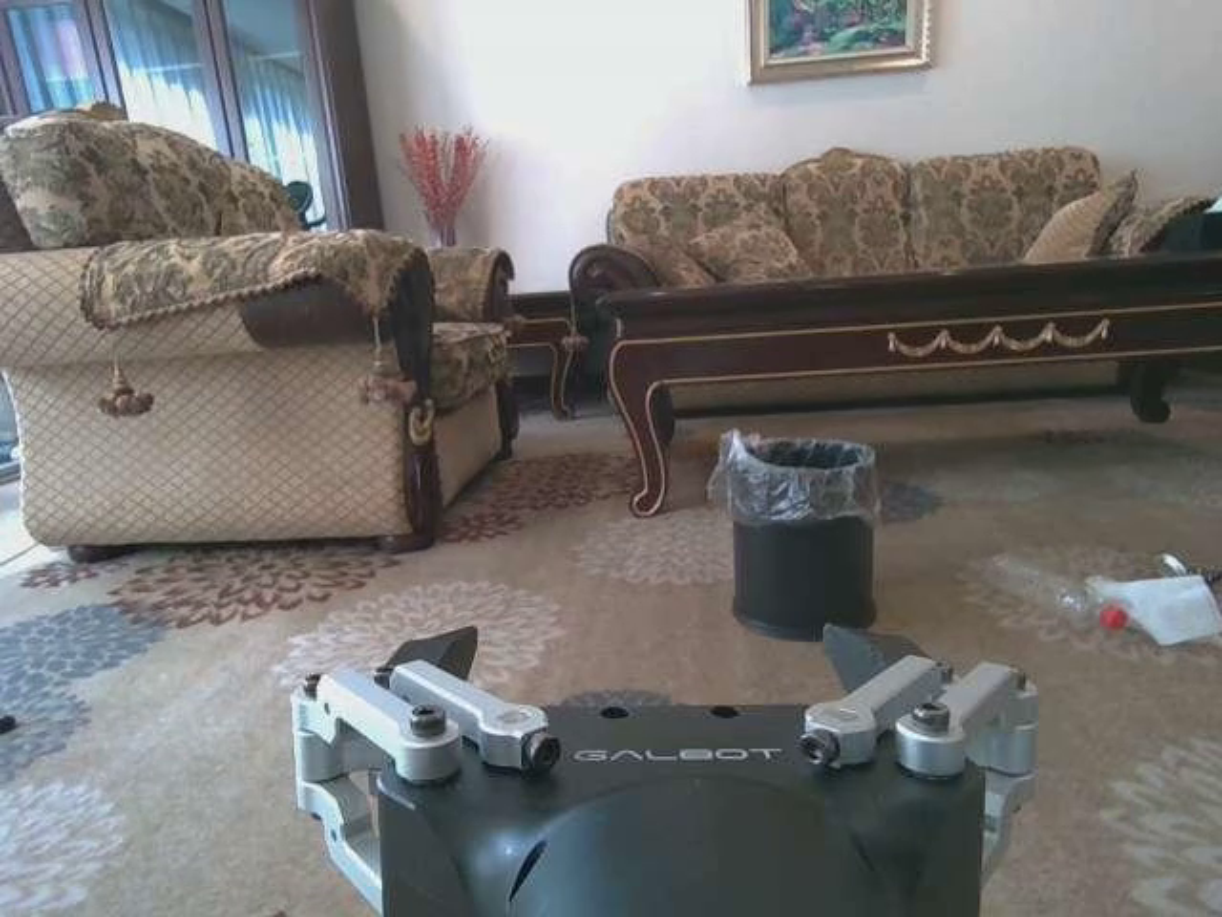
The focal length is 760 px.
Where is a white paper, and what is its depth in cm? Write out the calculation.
Pixel: (1173, 610)
Opposite edges: (1155, 579), (1157, 640)
Apparent size = sqrt((1157 - 1155)**2 + (640 - 579)**2) = 61 px
Physical size ~ 8.2 cm
Distance = focal length * physical size / apparent size = 760 * 8.2 / 61 = 102.2 cm
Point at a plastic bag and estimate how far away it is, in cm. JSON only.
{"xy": [795, 482], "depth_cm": 106.0}
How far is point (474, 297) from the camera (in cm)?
219.1
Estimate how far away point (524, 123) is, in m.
3.499
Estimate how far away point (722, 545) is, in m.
1.543
